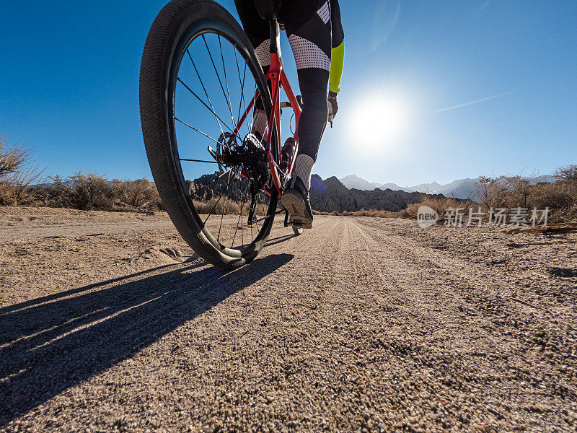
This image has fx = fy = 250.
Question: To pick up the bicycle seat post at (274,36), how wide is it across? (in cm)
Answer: 3.0 cm

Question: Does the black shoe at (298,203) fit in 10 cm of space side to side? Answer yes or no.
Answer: yes

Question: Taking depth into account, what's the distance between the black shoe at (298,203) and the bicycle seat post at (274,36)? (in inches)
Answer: 21.4 in

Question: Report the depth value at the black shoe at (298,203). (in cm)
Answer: 78.1 cm

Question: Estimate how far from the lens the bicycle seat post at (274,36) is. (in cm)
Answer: 79.7 cm

